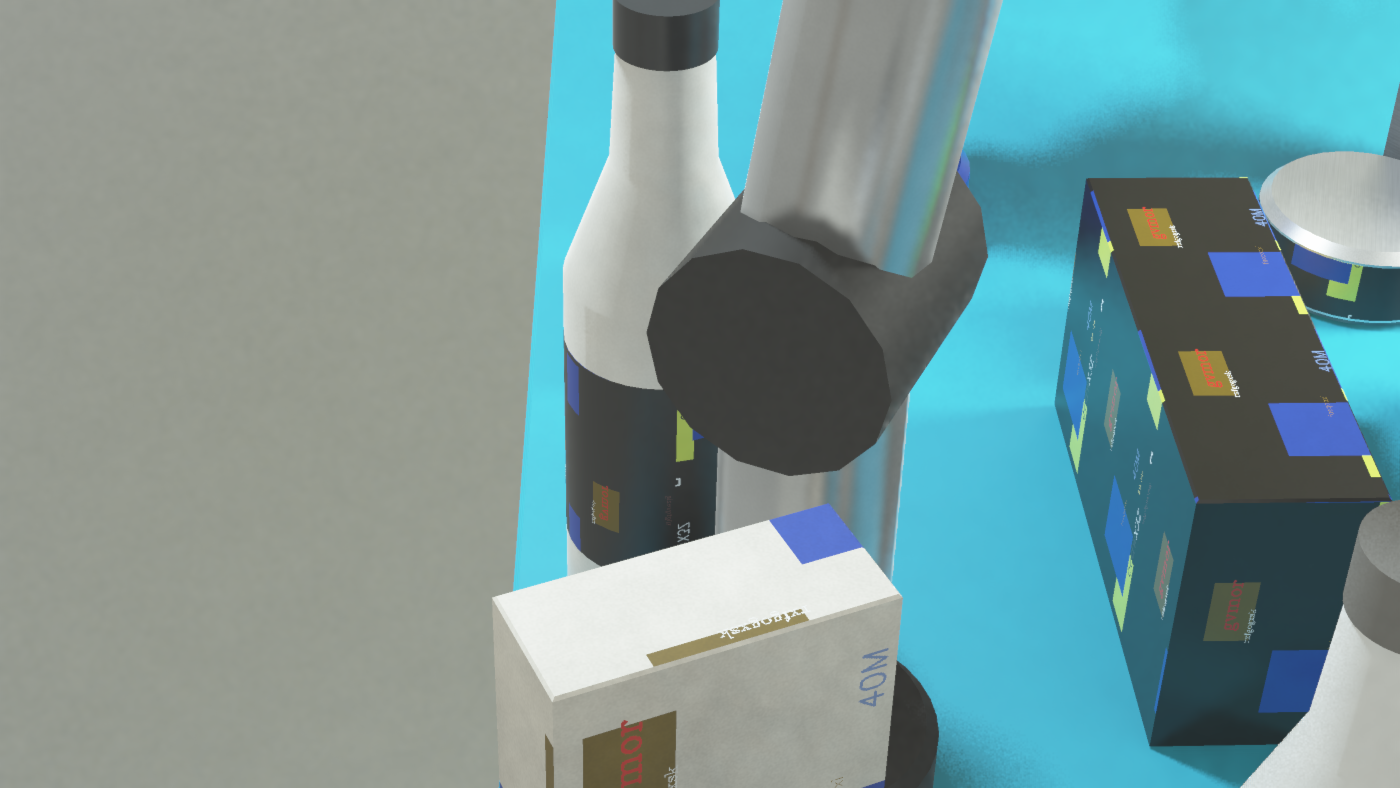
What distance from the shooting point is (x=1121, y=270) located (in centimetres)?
78.0

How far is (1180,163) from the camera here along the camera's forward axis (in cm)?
103.4

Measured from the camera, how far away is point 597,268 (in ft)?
2.251

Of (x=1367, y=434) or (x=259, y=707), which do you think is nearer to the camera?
(x=1367, y=434)

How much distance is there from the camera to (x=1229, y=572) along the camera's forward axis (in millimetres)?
699

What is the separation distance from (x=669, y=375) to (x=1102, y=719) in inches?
9.15

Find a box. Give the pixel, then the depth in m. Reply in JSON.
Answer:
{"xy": [1208, 457], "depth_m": 0.699}

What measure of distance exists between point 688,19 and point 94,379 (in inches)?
73.47

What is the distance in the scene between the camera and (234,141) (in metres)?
2.789

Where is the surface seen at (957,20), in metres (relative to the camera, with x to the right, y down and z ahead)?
(0.059, -0.085, 0.533)

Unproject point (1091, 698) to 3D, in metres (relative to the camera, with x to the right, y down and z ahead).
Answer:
(0.127, 0.099, 0.760)

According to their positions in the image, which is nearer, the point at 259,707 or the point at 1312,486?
the point at 1312,486

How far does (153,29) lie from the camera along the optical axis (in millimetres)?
3010

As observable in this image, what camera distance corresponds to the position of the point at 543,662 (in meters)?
0.517

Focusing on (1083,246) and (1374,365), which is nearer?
(1083,246)

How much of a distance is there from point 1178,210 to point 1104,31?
1.123ft

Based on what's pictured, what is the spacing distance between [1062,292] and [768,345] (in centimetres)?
39.3

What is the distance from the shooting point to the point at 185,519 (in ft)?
7.298
